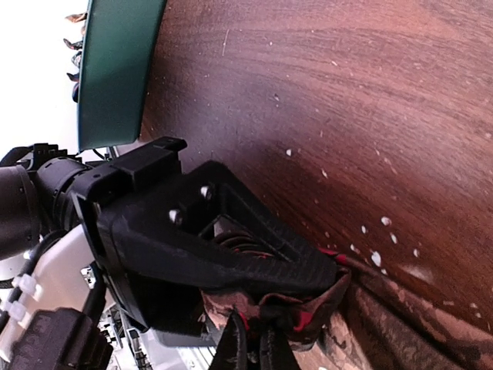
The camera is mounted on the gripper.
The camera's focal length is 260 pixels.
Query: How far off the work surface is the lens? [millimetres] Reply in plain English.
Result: The lens's height over the work surface is 90mm.
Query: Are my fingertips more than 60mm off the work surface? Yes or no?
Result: No.
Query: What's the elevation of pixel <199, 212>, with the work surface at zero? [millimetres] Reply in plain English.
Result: Relative to the work surface, the height of pixel <199, 212> is 41mm.
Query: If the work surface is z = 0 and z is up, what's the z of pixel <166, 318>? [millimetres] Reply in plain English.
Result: Measured up from the work surface, pixel <166, 318> is at 58mm.
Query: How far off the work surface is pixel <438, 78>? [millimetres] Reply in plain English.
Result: Pixel <438, 78> is 0mm above the work surface.
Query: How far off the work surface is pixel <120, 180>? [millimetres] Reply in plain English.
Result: Measured up from the work surface, pixel <120, 180> is at 71mm.
